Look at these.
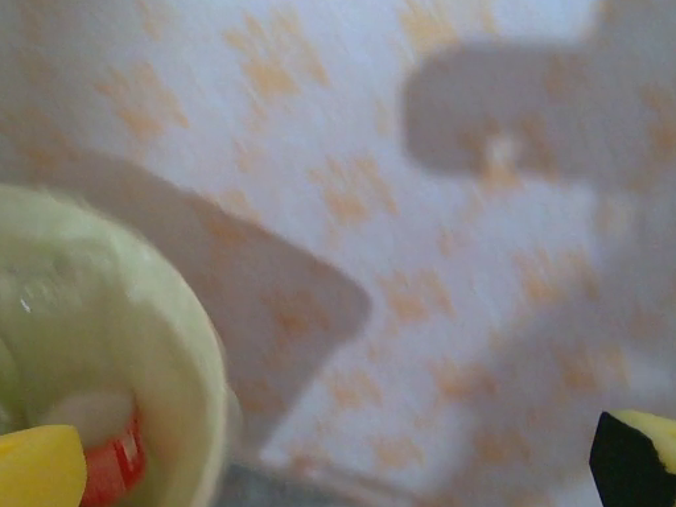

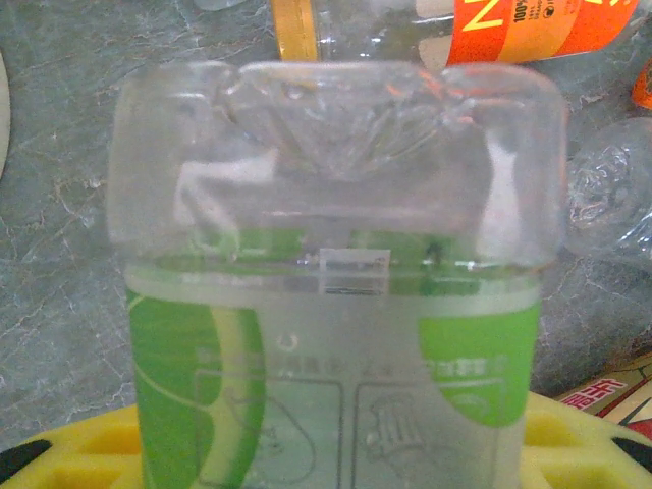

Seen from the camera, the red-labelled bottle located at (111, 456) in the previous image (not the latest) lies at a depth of 0.33 metres.
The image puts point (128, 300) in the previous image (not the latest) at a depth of 0.30 metres.
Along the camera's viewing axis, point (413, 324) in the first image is 0.39 metres out.
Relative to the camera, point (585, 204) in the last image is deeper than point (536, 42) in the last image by 0.03 metres.
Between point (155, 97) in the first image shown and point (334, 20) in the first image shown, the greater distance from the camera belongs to point (155, 97) in the first image shown.
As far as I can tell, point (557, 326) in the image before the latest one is 0.37 metres from the camera.
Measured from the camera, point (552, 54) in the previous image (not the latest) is 0.26 metres away.
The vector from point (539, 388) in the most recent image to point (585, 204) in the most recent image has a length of 0.10 metres.
